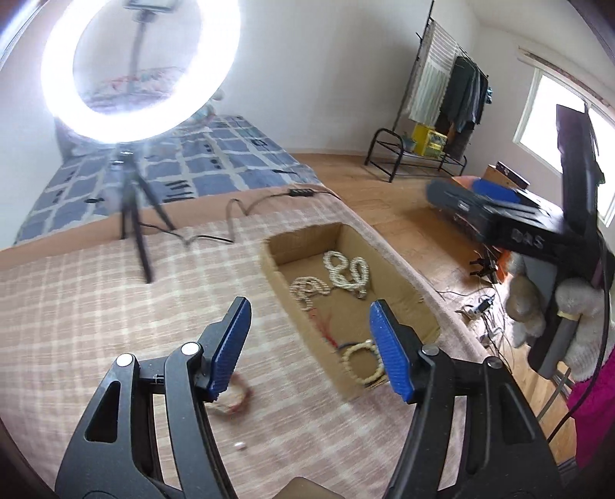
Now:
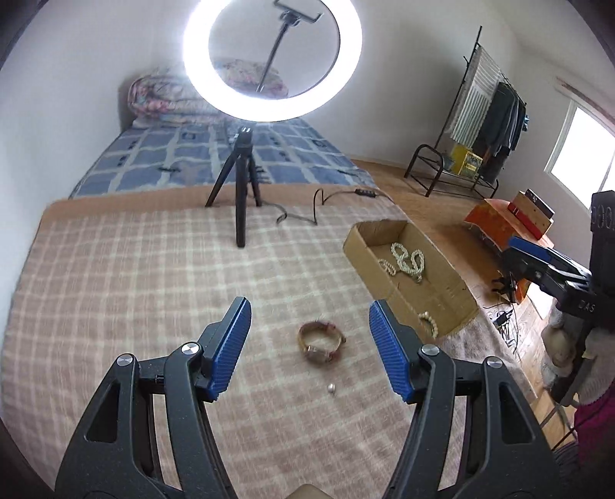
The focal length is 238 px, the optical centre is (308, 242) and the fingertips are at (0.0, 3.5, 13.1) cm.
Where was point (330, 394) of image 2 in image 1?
[238, 451]
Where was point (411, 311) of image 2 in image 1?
[328, 350]
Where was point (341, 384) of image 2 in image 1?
[252, 441]
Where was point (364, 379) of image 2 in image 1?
[281, 434]
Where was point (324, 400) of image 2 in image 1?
[232, 457]
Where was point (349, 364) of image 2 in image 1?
[260, 417]
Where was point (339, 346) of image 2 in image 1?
[244, 398]
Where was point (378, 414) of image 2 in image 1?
[303, 472]
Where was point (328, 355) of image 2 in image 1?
[230, 410]
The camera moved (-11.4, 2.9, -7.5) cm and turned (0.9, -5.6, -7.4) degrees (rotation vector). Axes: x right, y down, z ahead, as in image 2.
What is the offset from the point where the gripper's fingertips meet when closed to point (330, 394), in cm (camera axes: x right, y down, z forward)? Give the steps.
In image 1: (238, 451)
Lens distortion: too large to triangulate
Estimated depth ≈ 25.1 cm
Right of the camera ≈ 2.8 cm
Down from the camera ≈ 19.0 cm
From the fingertips = (right, down, depth) − fingertips = (2.8, 19.0, 25.1) − (0.0, 3.5, 13.1) = (2.8, 15.5, 12.0) cm
Would the fingertips close on that exact spot? no
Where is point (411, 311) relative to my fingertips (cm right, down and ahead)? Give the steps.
In image 1: (328, 350)
Lens distortion: too large to triangulate
Estimated depth ≈ 30.3 cm
Right of the camera ≈ 14.7 cm
Down from the camera ≈ 9.8 cm
From the fingertips = (right, down, depth) − fingertips = (14.7, 9.8, 30.3) − (0.0, 3.5, 13.1) = (14.7, 6.3, 17.2) cm
Would the fingertips close on that exact spot? no
